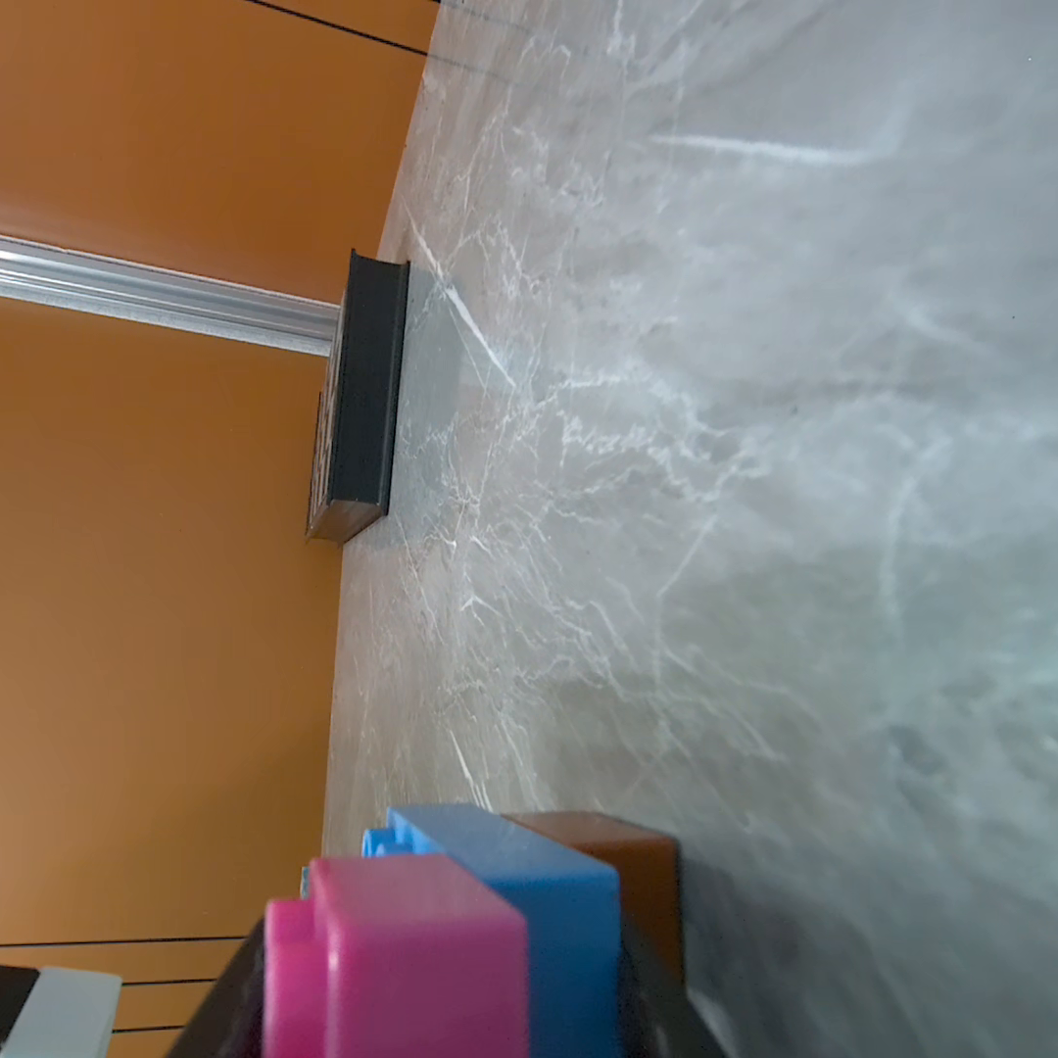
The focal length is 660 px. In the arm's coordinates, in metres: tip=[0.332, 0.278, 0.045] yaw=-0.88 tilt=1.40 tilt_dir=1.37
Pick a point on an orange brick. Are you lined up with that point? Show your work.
Orange brick: at (651, 894)
Where the gripper would land if it went straight down: (655, 946)
Error right in the picture ≈ 0.002 m
Error up in the picture ≈ 0.007 m
Picture right, in the arm's axes = (cos(yaw), sin(yaw)) = (cos(-0.88), sin(-0.88)) = (0.637, -0.771)
Picture up, in the arm's axes = (-sin(yaw), cos(yaw)) = (0.771, 0.637)
Move = error right · picture right + error up · picture up = 0.002 · (0.637, -0.771) + 0.007 · (0.771, 0.637) = (0.007, 0.003) m
New position = tip + move = (0.332, 0.278) + (0.007, 0.003) = (0.339, 0.281) m
Distance to move = √(0.007² + 0.003²) = 0.008 m
Lined up (within 0.02 m)? 0.008 < 0.02, so yes
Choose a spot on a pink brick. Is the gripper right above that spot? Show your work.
Pink brick: at (403, 1017)
Where the gripper would land if it went straight down: (655, 946)
Error right in the picture ≈ 0.032 m, after correcting for the viewing angle (in raw pixels, the point is left of the landing spot)
Error up in the picture ≈ -0.003 m
Picture right, in the arm's axes = (cos(yaw), sin(yaw)) = (cos(-0.88), sin(-0.88)) = (0.637, -0.771)
Picture up, in the arm's axes = (-sin(yaw), cos(yaw)) = (0.771, 0.637)
Move = error right · picture right + error up · picture up = 0.032 · (0.637, -0.771) + (-0.003) · (0.771, 0.637) = (0.018, -0.027) m
New position = tip + move = (0.332, 0.278) + (0.018, -0.027) = (0.350, 0.251) m
Distance to move = √(0.018² + (-0.027)²) = 0.032 m
Lined up (within 0.02 m)? 0.032 ≥ 0.02, so no
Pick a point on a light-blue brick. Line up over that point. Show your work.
Light-blue brick: at (554, 917)
Where the gripper would land if it went straight down: (655, 946)
Error right in the picture ≈ 0.018 m, after correcting for the viewing angle (in raw pixels, the point is left of the landing spot)
Error up in the picture ≈ 0.005 m
Picture right, in the arm's axes = (cos(yaw), sin(yaw)) = (cos(-0.88), sin(-0.88)) = (0.637, -0.771)
Picture up, in the arm's axes = (-sin(yaw), cos(yaw)) = (0.771, 0.637)
Move = error right · picture right + error up · picture up = 0.018 · (0.637, -0.771) + 0.005 · (0.771, 0.637) = (0.015, -0.011) m
New position = tip + move = (0.332, 0.278) + (0.015, -0.011) = (0.347, 0.267) m
Distance to move = √(0.015² + (-0.011)²) = 0.019 m
Lined up to begin with (within 0.02 m)? 0.019 < 0.02, so yes
